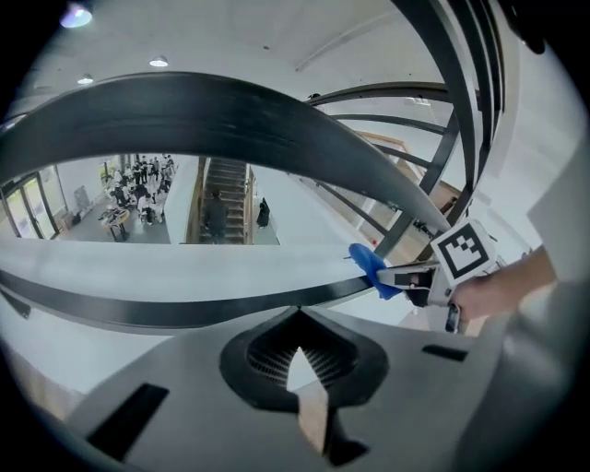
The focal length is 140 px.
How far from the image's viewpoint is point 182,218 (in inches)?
86.48

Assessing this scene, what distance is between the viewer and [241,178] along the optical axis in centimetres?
418.8

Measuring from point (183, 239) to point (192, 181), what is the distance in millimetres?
1332

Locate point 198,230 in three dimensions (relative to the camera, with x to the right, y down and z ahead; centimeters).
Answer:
(-256.1, -14.0, 315.8)

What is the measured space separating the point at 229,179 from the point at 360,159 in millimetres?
4773

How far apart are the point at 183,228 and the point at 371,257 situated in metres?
3.121

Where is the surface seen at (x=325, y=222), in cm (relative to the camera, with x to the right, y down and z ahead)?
(17.4, -8.5, 85.0)

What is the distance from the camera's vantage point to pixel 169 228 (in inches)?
66.02

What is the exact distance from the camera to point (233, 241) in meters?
3.540

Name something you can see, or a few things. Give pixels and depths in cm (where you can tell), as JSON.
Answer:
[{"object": "cloth", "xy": [371, 265], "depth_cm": 26.1}, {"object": "bar", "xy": [183, 310]}]

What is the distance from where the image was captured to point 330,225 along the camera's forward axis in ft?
2.689

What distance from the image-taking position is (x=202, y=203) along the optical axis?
339.3 centimetres

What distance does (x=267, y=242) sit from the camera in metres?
5.010

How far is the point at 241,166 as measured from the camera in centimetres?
432.0

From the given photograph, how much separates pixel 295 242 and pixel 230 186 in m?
3.828
